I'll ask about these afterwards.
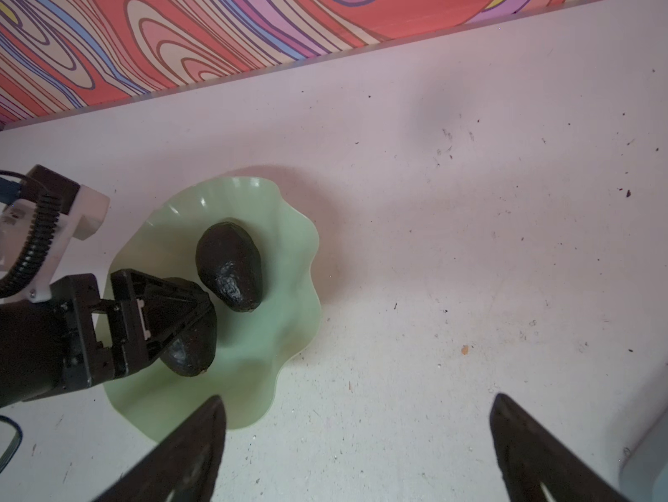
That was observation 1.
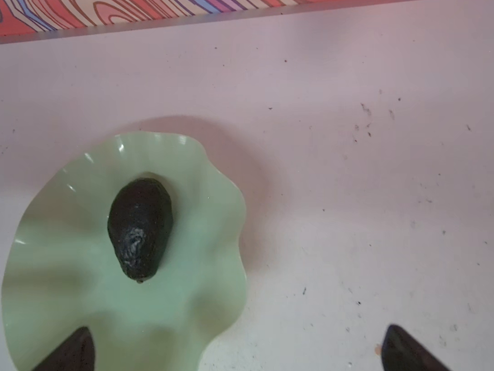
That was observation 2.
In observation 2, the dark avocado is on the left.
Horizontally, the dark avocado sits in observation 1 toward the left.
